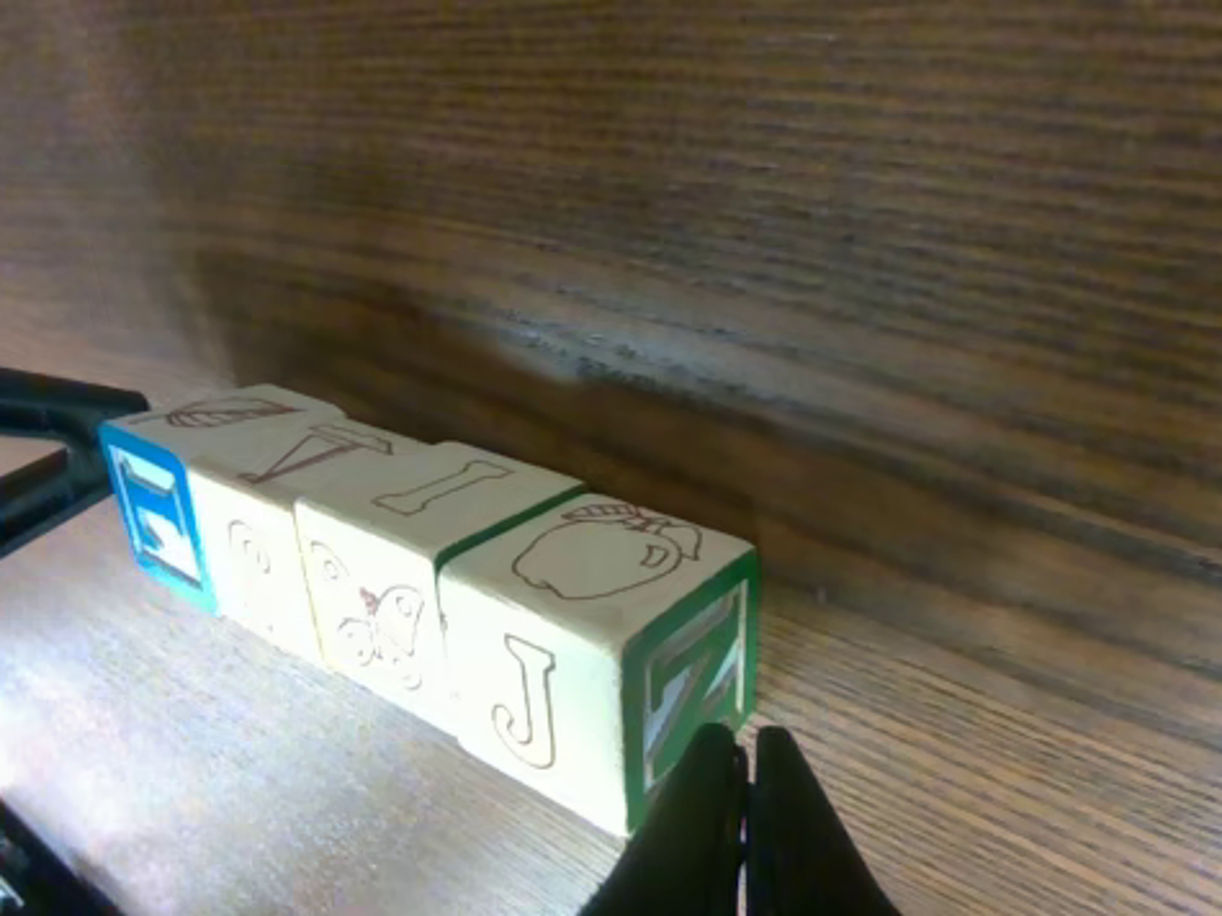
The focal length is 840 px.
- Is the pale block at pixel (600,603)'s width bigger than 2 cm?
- yep
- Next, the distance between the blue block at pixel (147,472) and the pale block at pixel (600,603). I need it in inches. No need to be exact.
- 4 in
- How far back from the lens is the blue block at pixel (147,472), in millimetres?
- 141 mm
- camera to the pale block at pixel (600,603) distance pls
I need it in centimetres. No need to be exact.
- 10 cm
